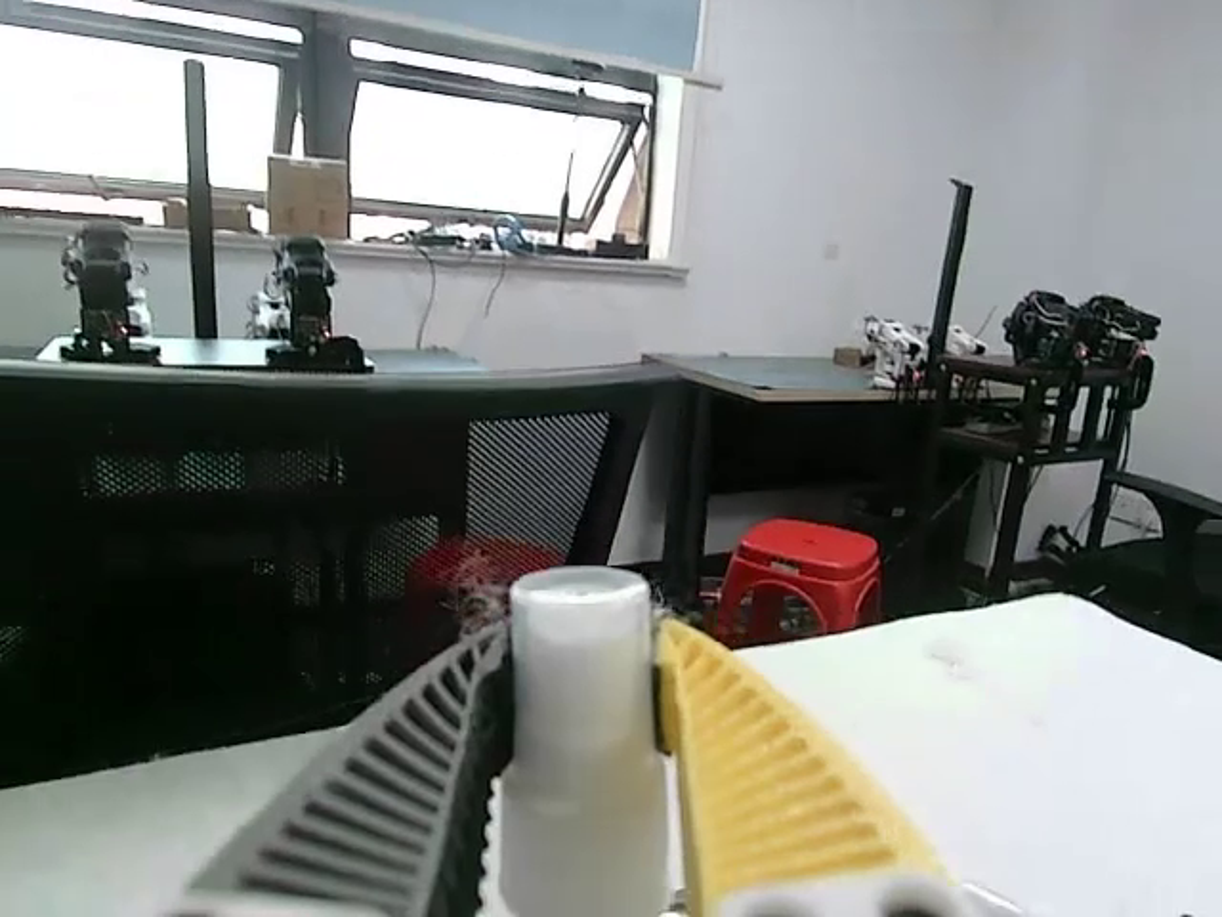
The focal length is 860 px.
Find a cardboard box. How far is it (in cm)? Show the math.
Position in the image: (308, 190)
Endpoints: (268, 196), (348, 196)
Apparent size = 348 - 268 = 80 px
Actual size ~ 17.0 cm
Distance from the camera = focal length * actual size / apparent size = 860 * 17.0 / 80 = 182.8 cm
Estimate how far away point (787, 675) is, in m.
0.532
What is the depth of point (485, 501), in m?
0.641
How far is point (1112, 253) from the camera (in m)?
2.452
